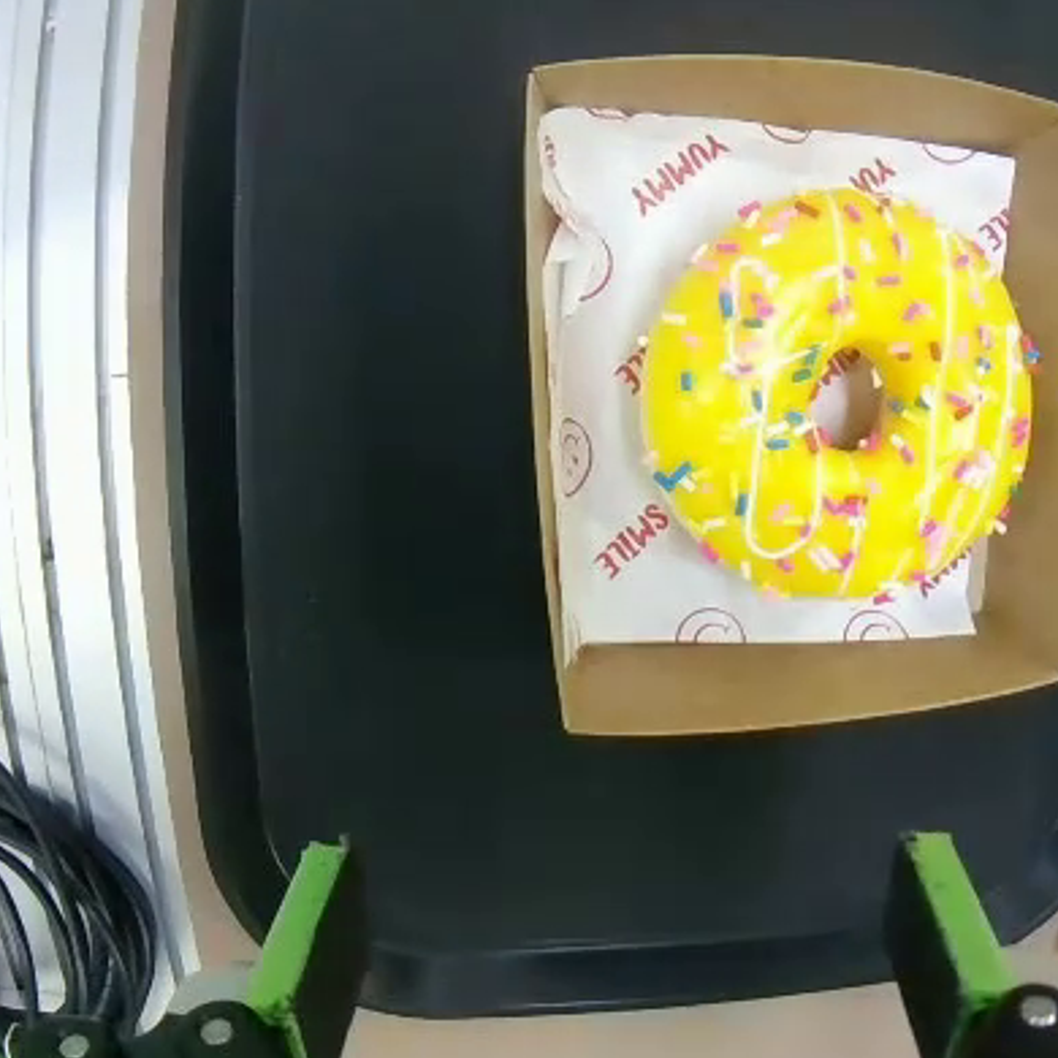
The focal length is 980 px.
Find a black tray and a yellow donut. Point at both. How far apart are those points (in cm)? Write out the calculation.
Black tray: at (362, 28), depth ~ 20.7 cm
Yellow donut: at (826, 272), depth ~ 19.2 cm
Difference across the image ~ 12.4 cm
Depth difference = 20.7 - 19.2 = 1.5 cm
Straight-line distance = sqrt(difference across the image**2 + depth difference**2) = sqrt(12.4**2 + 1.5**2) = 12.5 cm
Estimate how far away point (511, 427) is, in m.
0.23
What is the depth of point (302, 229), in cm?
21.7
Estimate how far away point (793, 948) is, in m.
0.27
